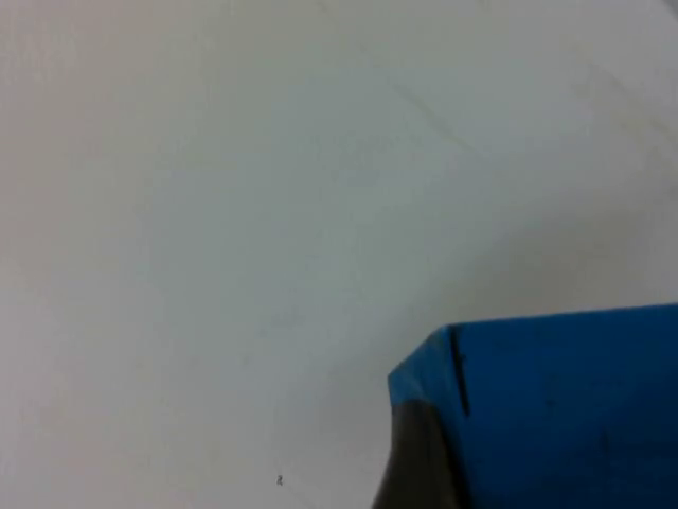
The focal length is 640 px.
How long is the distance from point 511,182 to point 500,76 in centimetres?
5.3

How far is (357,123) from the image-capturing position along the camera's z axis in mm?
291

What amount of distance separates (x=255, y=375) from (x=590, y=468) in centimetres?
18.5

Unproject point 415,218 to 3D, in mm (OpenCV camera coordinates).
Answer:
(34, -24, 280)

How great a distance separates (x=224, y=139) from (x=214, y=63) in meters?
0.038

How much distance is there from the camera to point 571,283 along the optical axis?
0.277 metres

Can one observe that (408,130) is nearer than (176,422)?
No

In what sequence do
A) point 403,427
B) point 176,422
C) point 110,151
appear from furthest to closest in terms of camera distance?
point 110,151 > point 176,422 > point 403,427

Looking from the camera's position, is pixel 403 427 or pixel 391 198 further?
pixel 391 198

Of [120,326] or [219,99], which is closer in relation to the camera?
[120,326]

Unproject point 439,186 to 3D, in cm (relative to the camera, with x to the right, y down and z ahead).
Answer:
(4.5, -3.8, 28.5)

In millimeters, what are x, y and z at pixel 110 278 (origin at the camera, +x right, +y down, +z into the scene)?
(-93, 2, 265)

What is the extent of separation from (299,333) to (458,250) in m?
0.077

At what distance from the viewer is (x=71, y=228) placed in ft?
0.882

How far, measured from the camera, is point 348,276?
0.272 meters

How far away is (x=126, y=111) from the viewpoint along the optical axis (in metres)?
0.284

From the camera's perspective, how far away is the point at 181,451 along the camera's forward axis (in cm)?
25.0

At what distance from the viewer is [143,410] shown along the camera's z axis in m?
0.253

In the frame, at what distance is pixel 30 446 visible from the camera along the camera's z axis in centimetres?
24.6

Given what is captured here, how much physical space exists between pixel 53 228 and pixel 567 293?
0.709ft

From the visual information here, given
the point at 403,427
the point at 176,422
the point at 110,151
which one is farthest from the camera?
the point at 110,151

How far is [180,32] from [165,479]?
195mm

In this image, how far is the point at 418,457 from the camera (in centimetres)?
9.0
